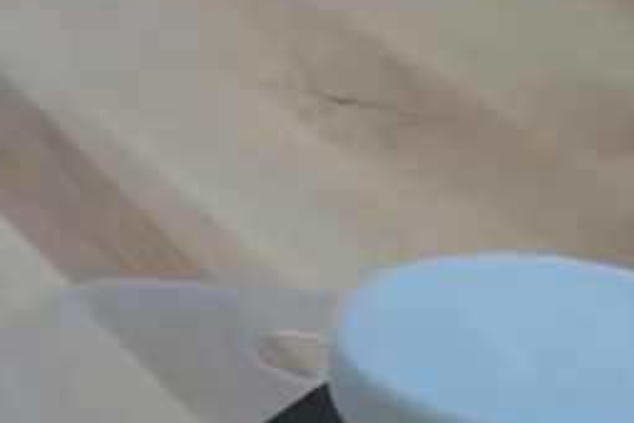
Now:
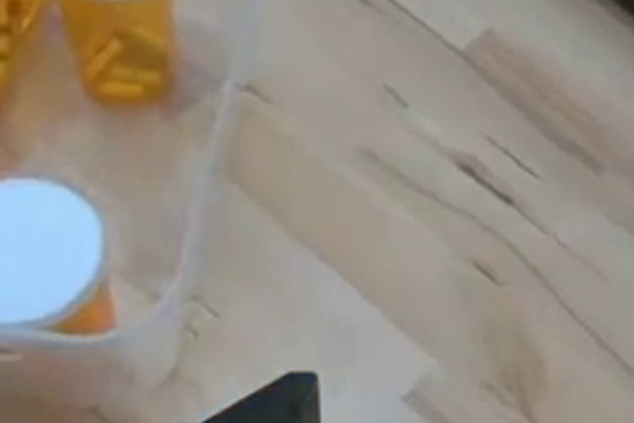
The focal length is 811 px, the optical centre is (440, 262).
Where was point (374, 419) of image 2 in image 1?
out of view
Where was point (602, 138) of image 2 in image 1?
out of view
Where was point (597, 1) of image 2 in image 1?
out of view
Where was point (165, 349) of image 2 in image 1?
out of view
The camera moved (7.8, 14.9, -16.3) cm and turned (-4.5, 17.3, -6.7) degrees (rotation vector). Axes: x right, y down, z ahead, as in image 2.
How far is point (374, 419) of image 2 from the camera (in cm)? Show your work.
Same point in image 1: out of view, so can't triangulate
Depth ≈ 29.6 cm
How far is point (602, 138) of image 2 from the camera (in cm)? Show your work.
Same point in image 1: out of view, so can't triangulate
Depth ≈ 38.5 cm
